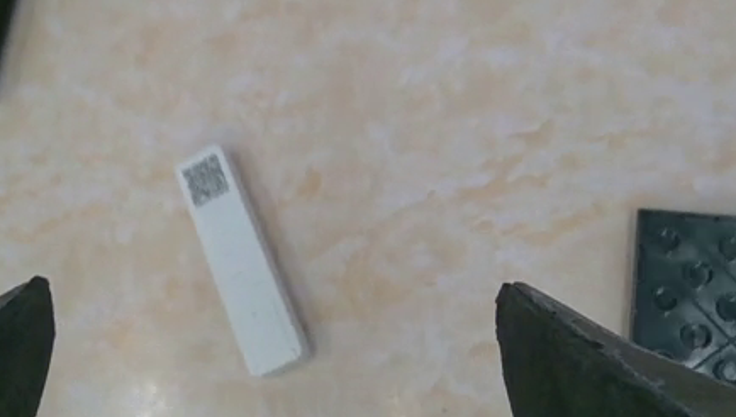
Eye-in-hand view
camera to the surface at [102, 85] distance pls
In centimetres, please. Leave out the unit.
52.8
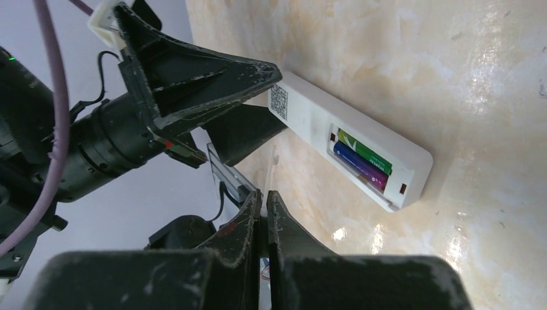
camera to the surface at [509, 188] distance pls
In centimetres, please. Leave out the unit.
11.5
